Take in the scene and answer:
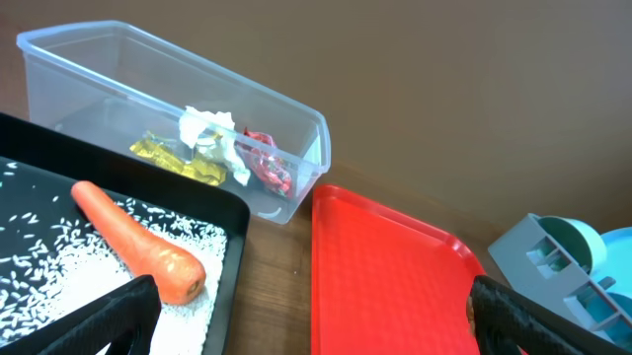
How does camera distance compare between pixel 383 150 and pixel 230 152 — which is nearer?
pixel 230 152

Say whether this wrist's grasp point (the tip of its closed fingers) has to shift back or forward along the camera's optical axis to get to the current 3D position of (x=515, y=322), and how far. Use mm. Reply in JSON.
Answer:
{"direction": "back", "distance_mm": 22}

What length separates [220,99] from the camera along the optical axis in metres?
0.470

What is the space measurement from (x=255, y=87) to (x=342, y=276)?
0.949 ft

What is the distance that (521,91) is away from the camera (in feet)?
1.907

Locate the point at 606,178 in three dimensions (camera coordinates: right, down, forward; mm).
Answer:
(629, 1, 686)

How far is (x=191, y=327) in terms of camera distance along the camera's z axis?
0.236 m

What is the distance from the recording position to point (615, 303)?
1.344ft

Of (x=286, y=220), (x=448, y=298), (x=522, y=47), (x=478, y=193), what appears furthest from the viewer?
(x=478, y=193)

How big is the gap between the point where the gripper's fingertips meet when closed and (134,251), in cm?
20.2

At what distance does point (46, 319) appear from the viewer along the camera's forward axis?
0.203 m

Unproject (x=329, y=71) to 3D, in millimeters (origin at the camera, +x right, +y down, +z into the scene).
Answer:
(22, -185, 554)

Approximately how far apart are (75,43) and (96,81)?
4.10 inches

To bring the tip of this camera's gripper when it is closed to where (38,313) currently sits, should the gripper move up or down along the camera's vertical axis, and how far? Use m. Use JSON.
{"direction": "down", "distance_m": 0.053}

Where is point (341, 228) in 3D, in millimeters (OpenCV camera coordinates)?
(34, 69, 443)

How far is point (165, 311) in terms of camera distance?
23.7 cm

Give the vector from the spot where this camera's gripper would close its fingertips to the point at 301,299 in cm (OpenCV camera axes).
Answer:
(-1.4, 8.6, 22.1)

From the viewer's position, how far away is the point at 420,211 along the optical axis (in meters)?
0.614

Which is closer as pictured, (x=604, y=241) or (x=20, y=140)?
(x=20, y=140)

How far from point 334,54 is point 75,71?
37.4 cm

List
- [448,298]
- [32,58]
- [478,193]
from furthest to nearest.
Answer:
[478,193], [448,298], [32,58]

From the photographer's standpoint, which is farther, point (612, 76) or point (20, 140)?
point (612, 76)

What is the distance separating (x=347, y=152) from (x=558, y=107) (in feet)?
1.337

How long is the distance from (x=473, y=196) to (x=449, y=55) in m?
0.316

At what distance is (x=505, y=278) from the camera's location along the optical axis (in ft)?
1.818

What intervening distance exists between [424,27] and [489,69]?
145mm

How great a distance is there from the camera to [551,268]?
1.646 feet
